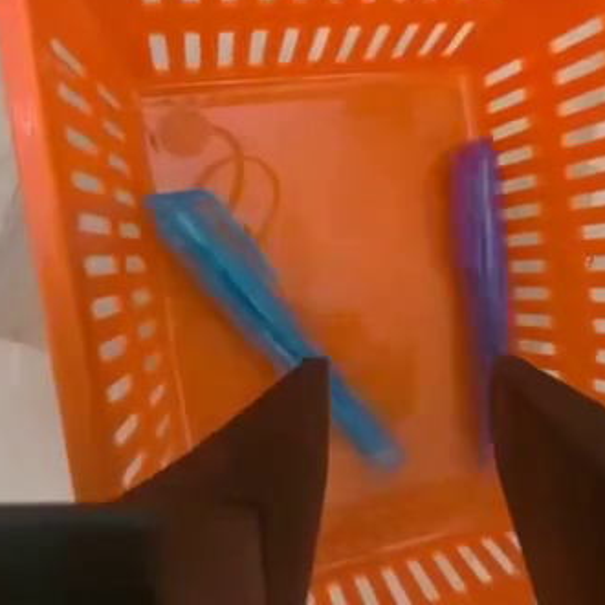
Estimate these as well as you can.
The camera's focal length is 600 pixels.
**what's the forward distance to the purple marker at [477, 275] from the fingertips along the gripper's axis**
5 cm

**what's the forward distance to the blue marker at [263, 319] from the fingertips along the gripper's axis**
3 cm

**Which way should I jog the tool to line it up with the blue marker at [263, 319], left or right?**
left

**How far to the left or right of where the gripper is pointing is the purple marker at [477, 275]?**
right 2 cm

